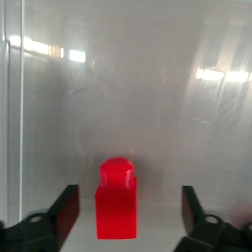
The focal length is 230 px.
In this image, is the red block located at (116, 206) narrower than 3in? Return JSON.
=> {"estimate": true}
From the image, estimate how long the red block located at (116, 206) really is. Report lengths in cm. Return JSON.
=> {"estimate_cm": 6}
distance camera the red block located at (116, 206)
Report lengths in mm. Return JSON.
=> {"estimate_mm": 163}
